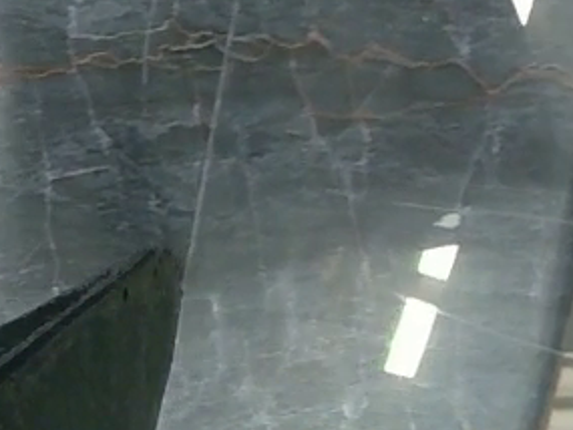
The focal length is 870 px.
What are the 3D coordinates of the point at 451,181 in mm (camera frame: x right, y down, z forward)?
(30, -6, 156)

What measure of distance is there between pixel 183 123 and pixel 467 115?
0.160ft

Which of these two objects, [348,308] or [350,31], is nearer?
[350,31]

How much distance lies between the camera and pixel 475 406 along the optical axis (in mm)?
176

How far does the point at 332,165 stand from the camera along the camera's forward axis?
0.153 meters

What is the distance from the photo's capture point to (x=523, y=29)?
0.478ft

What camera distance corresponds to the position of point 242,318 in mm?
163

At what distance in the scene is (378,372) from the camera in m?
0.171

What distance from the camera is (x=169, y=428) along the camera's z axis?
0.563 feet

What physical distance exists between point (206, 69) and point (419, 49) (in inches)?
1.40

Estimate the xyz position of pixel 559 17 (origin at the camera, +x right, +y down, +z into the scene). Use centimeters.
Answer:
(4.8, -3.5, 14.5)

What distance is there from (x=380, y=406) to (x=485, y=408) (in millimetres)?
22

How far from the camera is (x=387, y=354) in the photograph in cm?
16.9

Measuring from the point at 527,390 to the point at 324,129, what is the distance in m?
0.072

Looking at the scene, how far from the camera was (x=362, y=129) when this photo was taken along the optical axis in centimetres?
15.1

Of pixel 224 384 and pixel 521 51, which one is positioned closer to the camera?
pixel 521 51

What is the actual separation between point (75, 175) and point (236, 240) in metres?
0.029

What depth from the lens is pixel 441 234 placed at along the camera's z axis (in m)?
0.160

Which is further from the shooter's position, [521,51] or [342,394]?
[342,394]

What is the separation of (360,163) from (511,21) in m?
0.036

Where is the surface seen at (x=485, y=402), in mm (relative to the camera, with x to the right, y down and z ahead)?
(41, 39, 176)
